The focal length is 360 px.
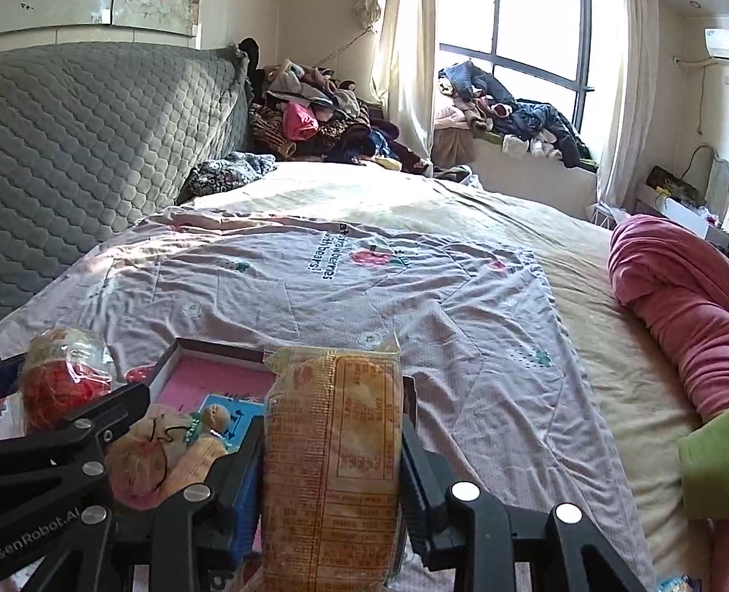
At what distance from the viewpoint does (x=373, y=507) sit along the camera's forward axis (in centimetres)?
8.5

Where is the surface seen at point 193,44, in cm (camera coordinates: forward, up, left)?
(126.4, 126.4, 77.9)

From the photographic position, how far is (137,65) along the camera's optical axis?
0.787m

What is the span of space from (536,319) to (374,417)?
569mm

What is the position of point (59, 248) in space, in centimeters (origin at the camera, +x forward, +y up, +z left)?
(60.3, 13.7, 70.8)

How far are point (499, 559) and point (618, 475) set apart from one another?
43.5 centimetres

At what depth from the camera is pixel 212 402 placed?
0.373 metres

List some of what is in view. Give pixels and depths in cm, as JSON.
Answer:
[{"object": "bedsheet", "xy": [394, 300], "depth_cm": 56.5}]

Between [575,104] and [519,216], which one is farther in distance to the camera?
[575,104]

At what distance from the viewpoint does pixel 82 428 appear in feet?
0.295

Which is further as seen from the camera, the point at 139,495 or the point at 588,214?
the point at 588,214

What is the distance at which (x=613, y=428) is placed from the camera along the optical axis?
39.3 cm

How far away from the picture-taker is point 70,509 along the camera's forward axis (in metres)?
0.059

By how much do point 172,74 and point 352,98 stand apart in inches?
44.50

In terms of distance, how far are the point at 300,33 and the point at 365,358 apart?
278.7 cm

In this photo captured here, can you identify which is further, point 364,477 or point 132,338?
point 132,338

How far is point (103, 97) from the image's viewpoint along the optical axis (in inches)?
26.38

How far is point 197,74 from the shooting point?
109.5 centimetres
